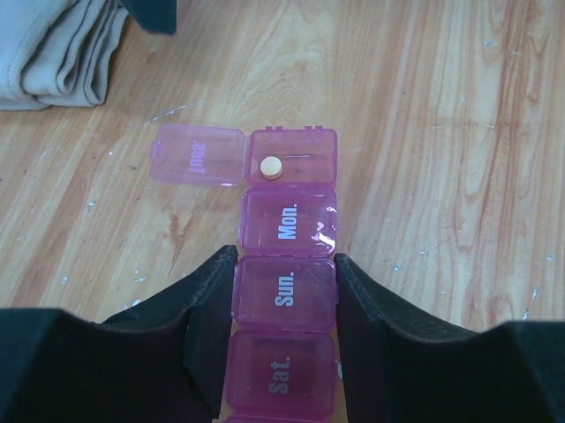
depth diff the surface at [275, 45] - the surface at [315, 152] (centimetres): 5
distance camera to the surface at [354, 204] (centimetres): 16
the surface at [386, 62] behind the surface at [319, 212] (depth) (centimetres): 5
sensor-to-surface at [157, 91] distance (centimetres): 19
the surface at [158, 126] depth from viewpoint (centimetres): 19
